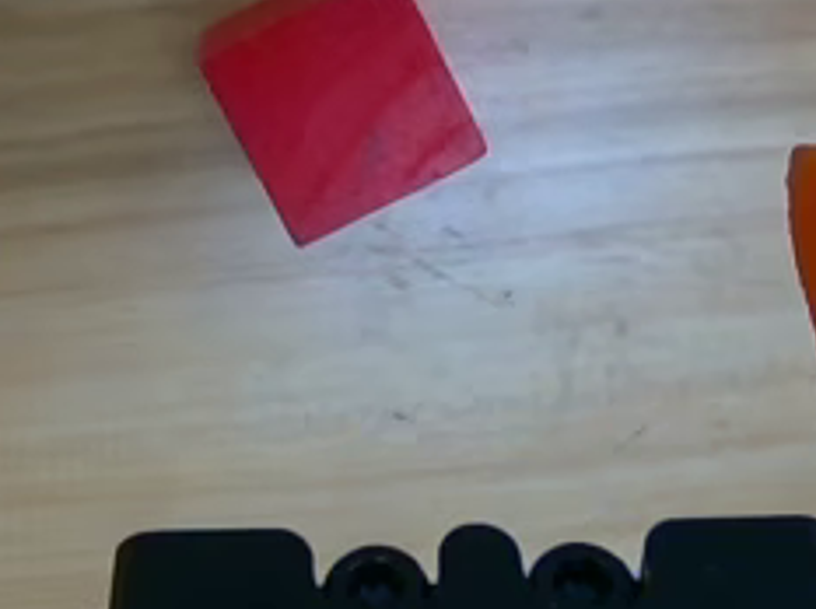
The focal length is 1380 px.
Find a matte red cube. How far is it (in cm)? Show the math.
Pixel: (330, 85)
Opposite edges: (243, 144), (437, 47)
Apparent size = √((437 − 243)² + (144 − 47)²) = 217 px
True size ≈ 3.9 cm
Distance = focal length × true size ÷ apparent size = 1380 × 3.9 ÷ 217 = 24.8 cm
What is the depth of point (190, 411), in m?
0.302
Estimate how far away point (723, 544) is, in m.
0.079
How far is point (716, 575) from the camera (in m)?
0.077
